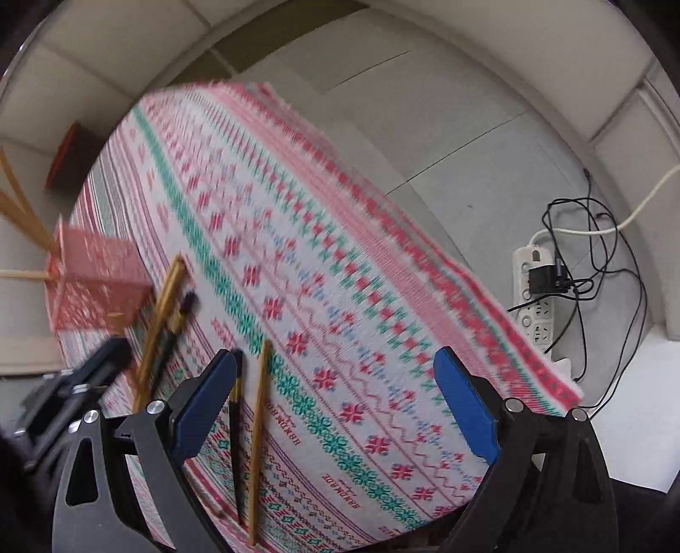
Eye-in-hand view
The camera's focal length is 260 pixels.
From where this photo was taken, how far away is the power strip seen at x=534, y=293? It's roughly 30.1 centimetres from the lens.
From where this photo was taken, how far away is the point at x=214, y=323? It's roughly 18.3 centimetres from the lens.
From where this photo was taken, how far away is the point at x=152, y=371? It's roughly 20.1 centimetres from the lens.
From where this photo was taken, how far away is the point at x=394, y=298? It's roughly 14.8 centimetres from the lens.
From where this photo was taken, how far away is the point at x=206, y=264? It's roughly 18.8 centimetres from the lens.
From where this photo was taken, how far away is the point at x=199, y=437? It's roughly 7.1 centimetres from the lens.
